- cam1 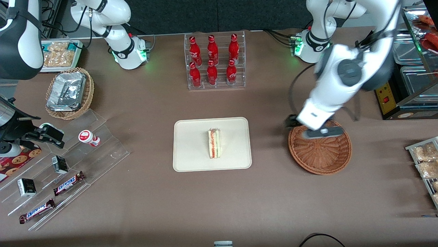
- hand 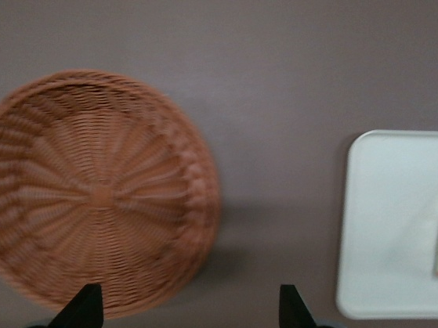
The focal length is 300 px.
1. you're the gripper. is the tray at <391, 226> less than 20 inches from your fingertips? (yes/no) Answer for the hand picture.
yes
